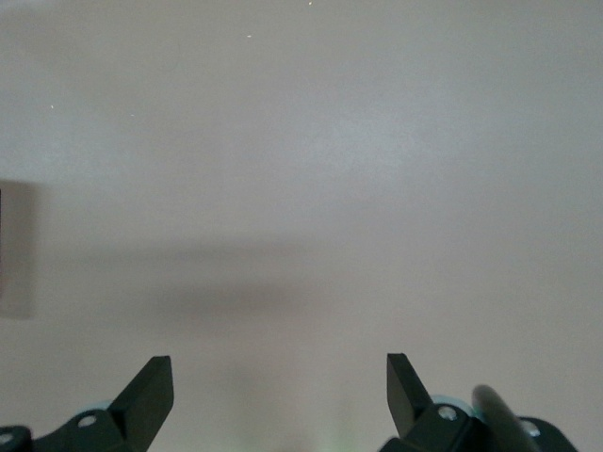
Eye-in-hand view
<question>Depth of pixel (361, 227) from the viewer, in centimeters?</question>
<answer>It's about 64.3 cm away.</answer>
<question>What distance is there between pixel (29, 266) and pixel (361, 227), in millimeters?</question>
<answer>614 mm or so.</answer>
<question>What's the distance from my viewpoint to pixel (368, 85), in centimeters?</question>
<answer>I'd estimate 61.4 cm.</answer>
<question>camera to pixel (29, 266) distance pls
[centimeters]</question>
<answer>I'd say 66.9 cm.</answer>
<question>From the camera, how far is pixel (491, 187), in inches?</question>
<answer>Depth: 24.8 in.</answer>
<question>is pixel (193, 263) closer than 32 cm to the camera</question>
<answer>no</answer>
